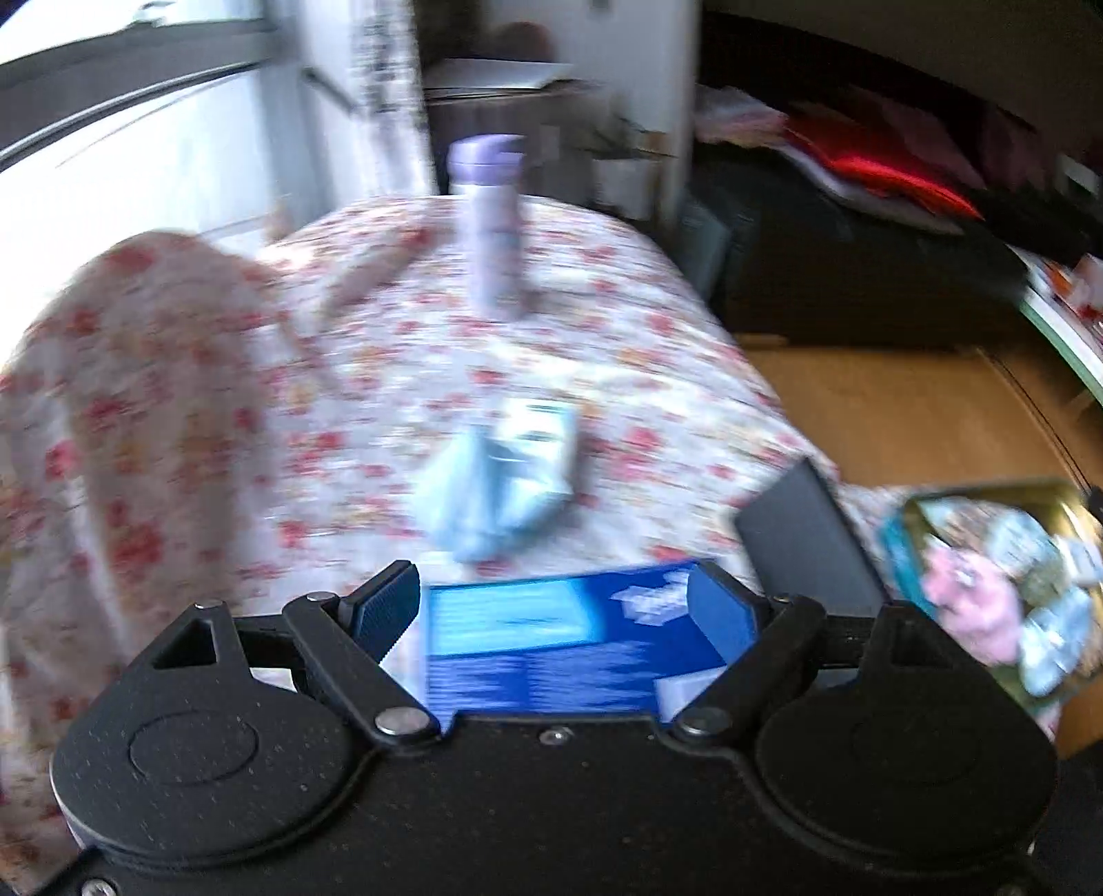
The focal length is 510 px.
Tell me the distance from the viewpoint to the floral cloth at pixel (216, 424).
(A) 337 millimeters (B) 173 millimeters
A
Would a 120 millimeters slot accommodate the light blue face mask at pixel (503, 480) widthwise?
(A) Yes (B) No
A
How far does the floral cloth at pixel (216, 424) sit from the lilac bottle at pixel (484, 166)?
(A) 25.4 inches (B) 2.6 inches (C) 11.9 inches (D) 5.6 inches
C
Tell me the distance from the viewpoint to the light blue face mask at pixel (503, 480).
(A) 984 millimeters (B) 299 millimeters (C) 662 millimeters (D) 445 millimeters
B
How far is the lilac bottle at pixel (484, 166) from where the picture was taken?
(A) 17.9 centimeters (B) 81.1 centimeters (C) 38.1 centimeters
C
